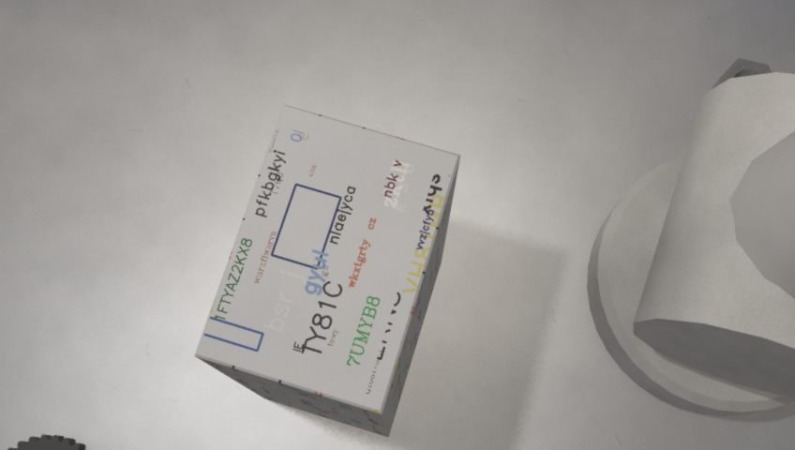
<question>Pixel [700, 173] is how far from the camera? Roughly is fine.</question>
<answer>38 cm.</answer>
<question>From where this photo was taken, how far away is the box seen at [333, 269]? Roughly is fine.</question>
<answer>32 cm.</answer>
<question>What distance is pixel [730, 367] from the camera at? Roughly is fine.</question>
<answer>40 cm.</answer>
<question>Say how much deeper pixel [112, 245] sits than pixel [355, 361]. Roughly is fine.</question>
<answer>18 cm.</answer>
